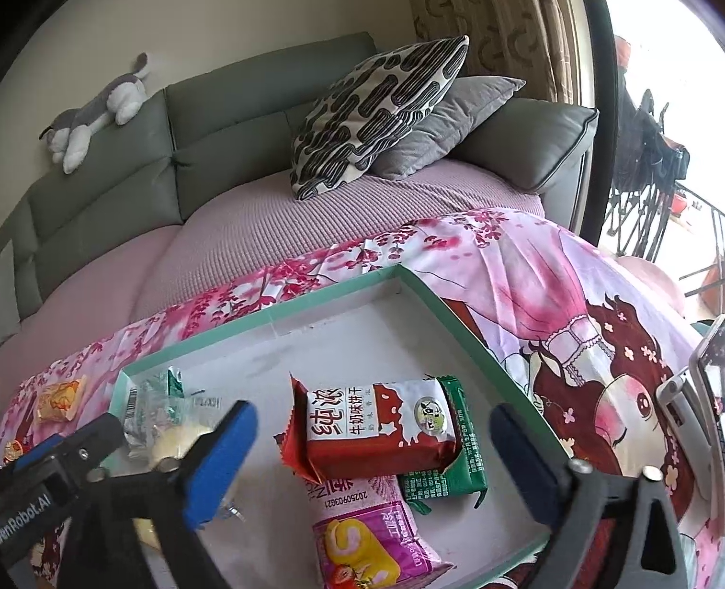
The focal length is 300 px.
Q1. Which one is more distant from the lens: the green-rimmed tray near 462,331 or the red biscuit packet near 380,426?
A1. The green-rimmed tray.

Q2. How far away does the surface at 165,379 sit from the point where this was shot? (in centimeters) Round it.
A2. About 19 centimeters from the camera.

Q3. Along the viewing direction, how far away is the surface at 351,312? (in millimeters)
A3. I'd say 260 millimeters.

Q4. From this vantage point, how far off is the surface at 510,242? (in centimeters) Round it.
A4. Roughly 32 centimeters.

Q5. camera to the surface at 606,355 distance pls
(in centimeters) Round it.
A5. That's 17 centimeters.

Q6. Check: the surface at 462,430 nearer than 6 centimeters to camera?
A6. No

